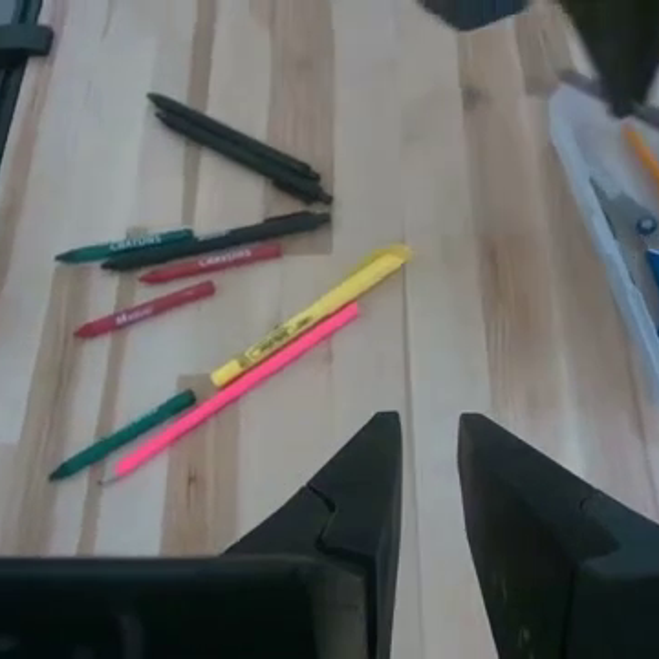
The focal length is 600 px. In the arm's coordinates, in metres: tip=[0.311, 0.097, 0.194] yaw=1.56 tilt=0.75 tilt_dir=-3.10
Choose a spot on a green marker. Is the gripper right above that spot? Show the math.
Green marker: at (97, 253)
Spot straight below the gripper: (416, 526)
Offset right in the image ≈ -0.194 m
Offset up in the image ≈ 0.163 m
Image right, in the arm's axes = (cos(yaw), sin(yaw)) = (cos(1.56), sin(1.56)) = (0.011, 1.000)
Image up, in the arm's axes = (-sin(yaw), cos(yaw)) = (-1.000, 0.011)
Move = offset right · image right + offset up · image up = -0.194 · (0.011, 1.000) + 0.163 · (-1.000, 0.011) = (-0.165, -0.192) m
New position = tip + move = (0.311, 0.097) + (-0.165, -0.192) = (0.146, -0.095) m
Distance to move = √((-0.165)² + (-0.192)²) = 0.253 m
Lined up (within 0.02 m)? 0.253 ≥ 0.02, so no
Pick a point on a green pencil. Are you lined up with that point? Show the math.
Green pencil: at (182, 401)
Spot straight below the gripper: (416, 526)
Offset right in the image ≈ -0.128 m
Offset up in the image ≈ 0.067 m
Image right, in the arm's axes = (cos(yaw), sin(yaw)) = (cos(1.56), sin(1.56)) = (0.011, 1.000)
Image up, in the arm's axes = (-sin(yaw), cos(yaw)) = (-1.000, 0.011)
Move = offset right · image right + offset up · image up = -0.128 · (0.011, 1.000) + 0.067 · (-1.000, 0.011) = (-0.068, -0.127) m
New position = tip + move = (0.311, 0.097) + (-0.068, -0.127) = (0.243, -0.030) m
Distance to move = √((-0.068)² + (-0.127)²) = 0.144 m
Lined up (within 0.02 m)? 0.144 ≥ 0.02, so no
